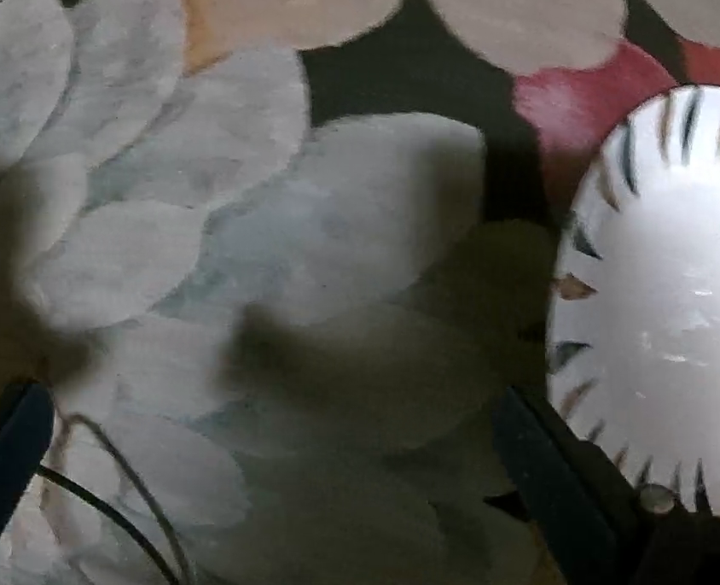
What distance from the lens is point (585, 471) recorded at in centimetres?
8.1

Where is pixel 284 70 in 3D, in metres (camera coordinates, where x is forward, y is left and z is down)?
(0.196, 0.028, -0.089)

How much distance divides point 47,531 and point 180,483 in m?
0.073

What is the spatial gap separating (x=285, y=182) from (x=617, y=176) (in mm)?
131

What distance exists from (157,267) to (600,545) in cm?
17.7

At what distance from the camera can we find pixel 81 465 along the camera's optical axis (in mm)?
189

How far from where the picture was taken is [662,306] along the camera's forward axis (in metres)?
0.199

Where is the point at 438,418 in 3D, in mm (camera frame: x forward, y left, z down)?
(197, -31, 48)

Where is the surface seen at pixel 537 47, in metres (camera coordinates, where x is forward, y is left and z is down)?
(0.203, -0.082, -0.103)

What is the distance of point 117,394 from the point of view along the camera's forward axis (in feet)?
0.627

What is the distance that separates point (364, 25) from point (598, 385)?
17.4cm

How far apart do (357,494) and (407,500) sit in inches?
0.78

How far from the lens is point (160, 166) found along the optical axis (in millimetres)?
193

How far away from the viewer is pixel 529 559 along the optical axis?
19.8 cm

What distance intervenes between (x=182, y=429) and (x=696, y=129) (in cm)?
24.9

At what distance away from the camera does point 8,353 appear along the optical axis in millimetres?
188

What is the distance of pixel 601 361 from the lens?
0.194 metres

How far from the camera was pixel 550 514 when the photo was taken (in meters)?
0.087
